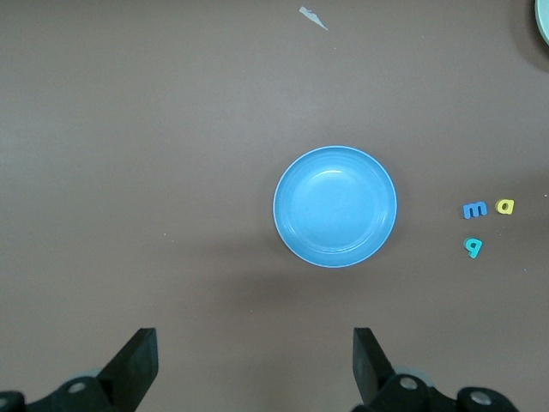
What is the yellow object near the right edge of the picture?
It is a small yellow letter, which looks like an "a".
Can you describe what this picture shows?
A blue plate sits on a plain grayish-brown surface with a few small colorful letters to its right, part of another dish at the top right corner, and black gripper parts along the bottom edge.
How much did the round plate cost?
Can't tell from the photo.
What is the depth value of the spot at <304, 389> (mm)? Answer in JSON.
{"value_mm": 603}
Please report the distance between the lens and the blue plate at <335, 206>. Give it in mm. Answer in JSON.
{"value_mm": 549}
